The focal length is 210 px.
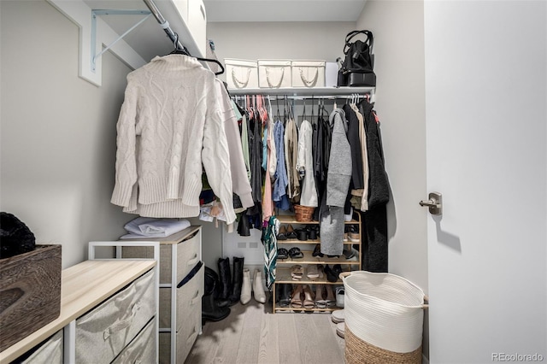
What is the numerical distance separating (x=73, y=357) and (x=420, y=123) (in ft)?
5.84

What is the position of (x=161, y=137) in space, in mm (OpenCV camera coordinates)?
(-615, -241, 1149)

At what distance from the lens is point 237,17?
2145 mm

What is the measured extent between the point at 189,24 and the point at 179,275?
1.39 meters

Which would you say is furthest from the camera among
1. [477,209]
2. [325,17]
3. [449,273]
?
[325,17]

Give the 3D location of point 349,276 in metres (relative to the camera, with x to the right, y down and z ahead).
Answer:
(0.52, 0.64, 1.43)

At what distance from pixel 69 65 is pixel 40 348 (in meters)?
1.10

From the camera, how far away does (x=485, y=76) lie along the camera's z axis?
0.58m

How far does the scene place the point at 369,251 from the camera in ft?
5.30

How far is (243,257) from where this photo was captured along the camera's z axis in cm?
215

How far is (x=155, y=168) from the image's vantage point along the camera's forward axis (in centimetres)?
113

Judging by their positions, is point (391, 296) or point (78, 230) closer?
point (78, 230)

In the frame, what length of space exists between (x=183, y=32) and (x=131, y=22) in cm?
30

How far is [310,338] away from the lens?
153 cm

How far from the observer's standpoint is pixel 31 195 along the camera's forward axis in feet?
2.65

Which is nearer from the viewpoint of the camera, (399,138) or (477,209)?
(477,209)

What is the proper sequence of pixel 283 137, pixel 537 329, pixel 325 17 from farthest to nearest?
pixel 325 17
pixel 283 137
pixel 537 329

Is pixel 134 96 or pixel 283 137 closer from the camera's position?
pixel 134 96

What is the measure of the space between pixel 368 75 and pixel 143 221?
2041 millimetres

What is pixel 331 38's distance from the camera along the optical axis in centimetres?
220

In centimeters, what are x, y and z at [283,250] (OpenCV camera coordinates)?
(9, 65, 197)

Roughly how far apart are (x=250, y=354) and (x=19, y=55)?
188 centimetres

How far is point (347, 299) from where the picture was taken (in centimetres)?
125
